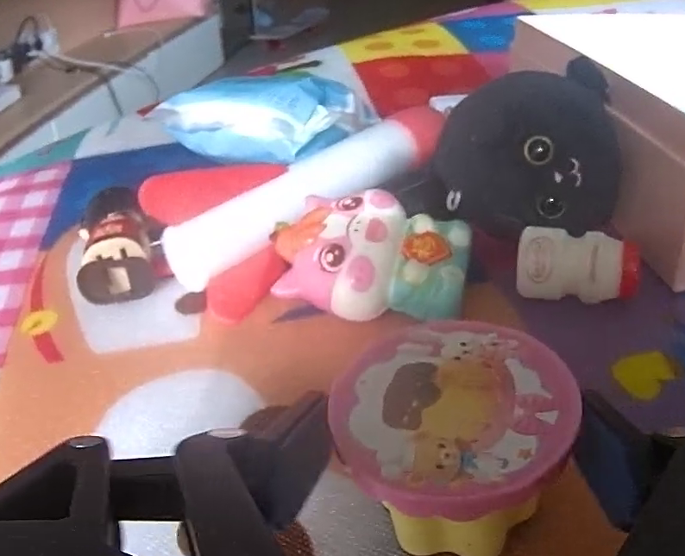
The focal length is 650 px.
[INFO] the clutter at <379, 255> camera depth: 21 cm
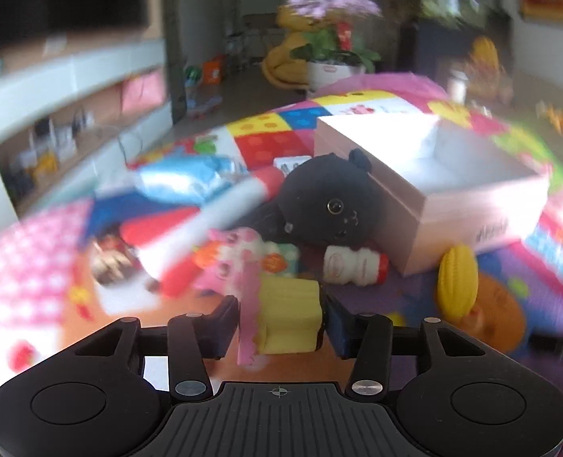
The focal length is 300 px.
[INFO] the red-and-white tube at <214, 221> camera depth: 24 cm
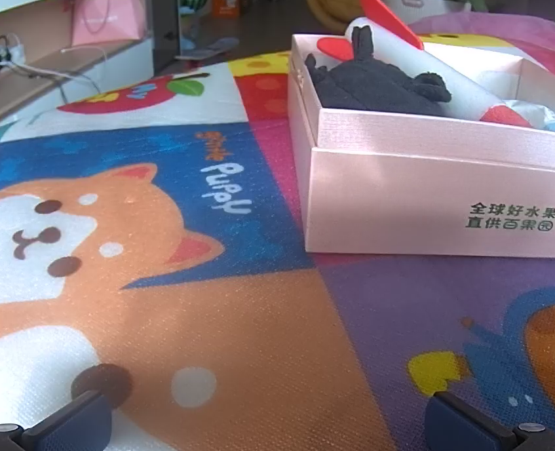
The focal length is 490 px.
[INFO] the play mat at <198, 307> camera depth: 19 cm
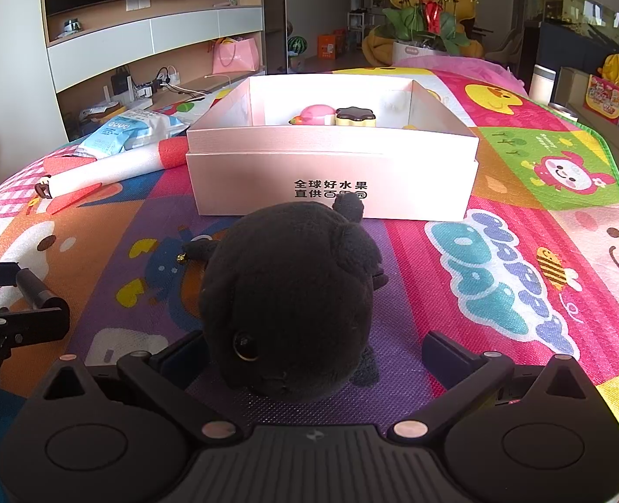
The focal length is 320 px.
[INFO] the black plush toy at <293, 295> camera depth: 9 cm
